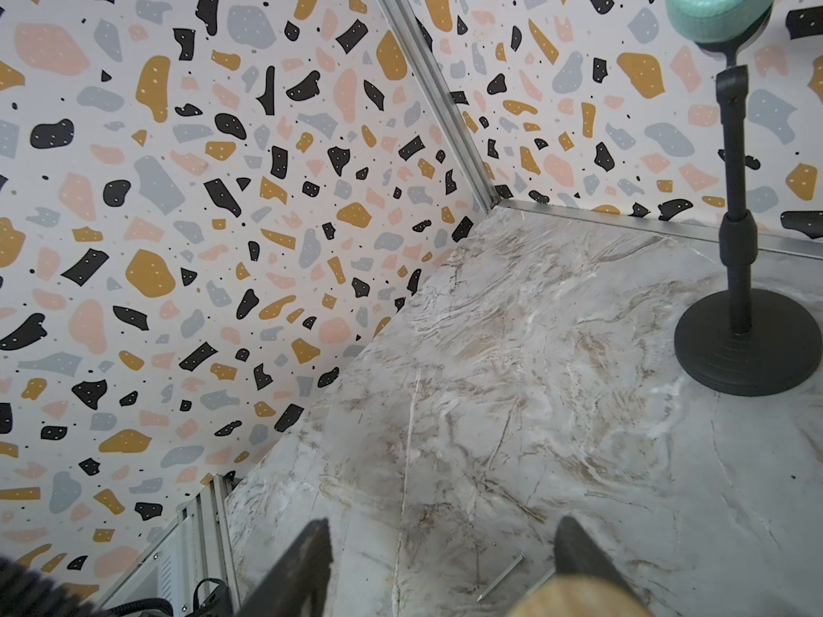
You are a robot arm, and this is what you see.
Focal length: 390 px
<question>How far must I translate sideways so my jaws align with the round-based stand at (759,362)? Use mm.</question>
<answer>right by 288 mm</answer>
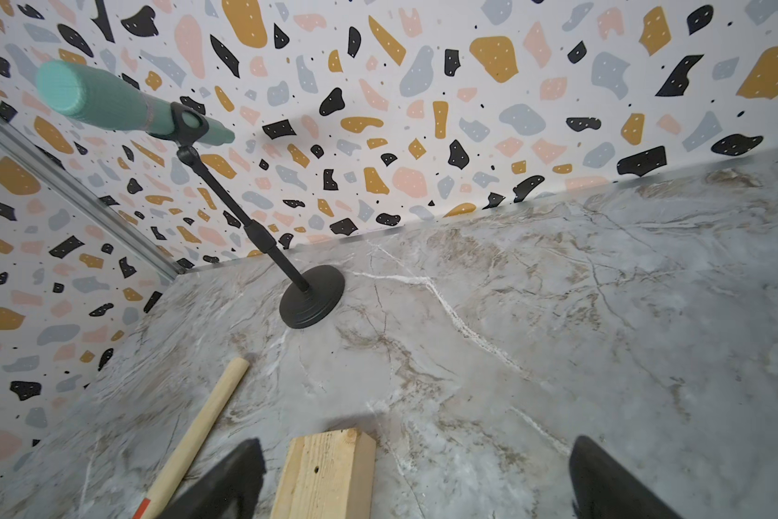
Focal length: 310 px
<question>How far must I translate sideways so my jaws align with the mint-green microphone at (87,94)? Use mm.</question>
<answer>left by 263 mm</answer>
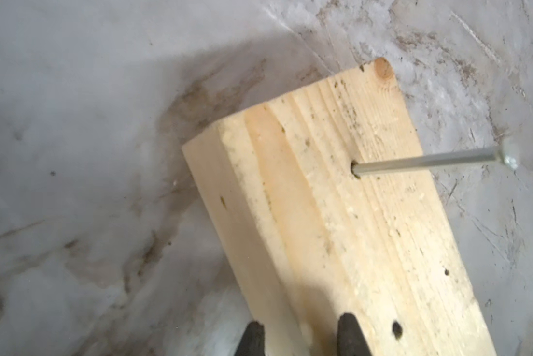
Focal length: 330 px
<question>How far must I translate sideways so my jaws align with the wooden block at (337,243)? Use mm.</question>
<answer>right by 15 mm</answer>
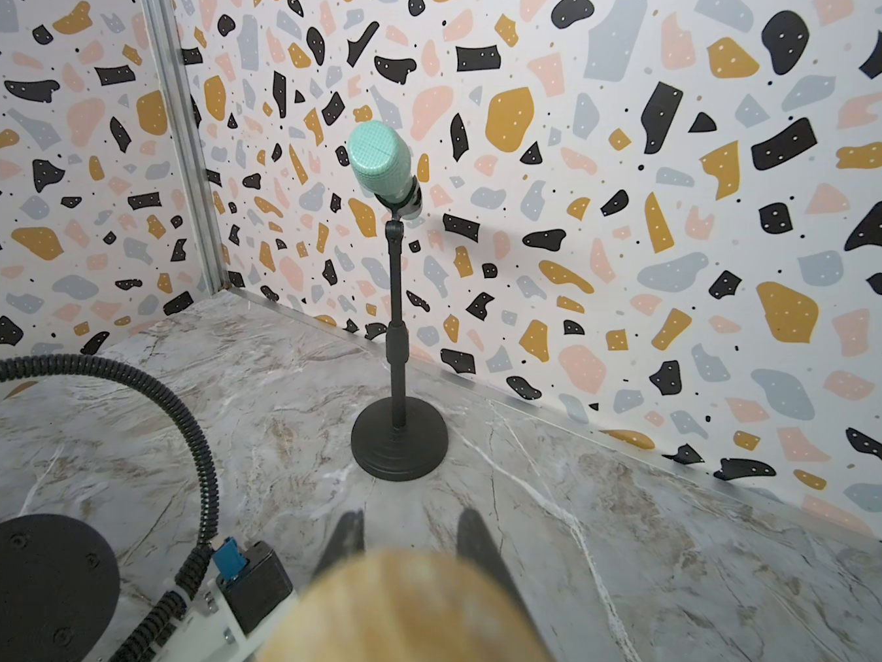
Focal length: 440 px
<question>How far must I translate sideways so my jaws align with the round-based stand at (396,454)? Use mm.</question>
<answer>left by 19 mm</answer>
